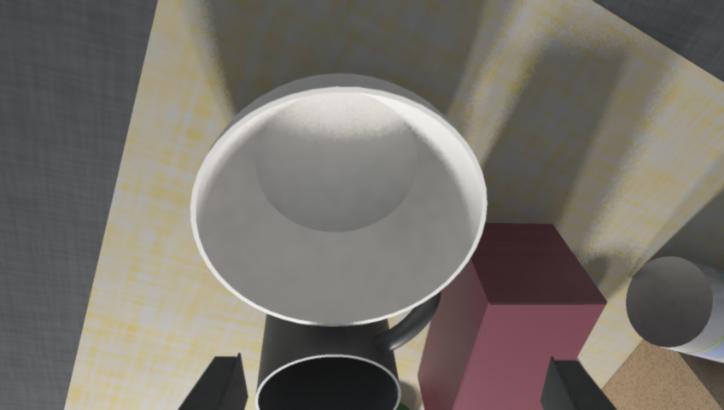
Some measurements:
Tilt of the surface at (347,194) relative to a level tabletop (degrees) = 0
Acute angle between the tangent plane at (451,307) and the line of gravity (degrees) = 0
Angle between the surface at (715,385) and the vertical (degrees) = 0
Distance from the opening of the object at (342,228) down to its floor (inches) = 2
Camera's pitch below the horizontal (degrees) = 55
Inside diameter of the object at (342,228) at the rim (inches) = 4
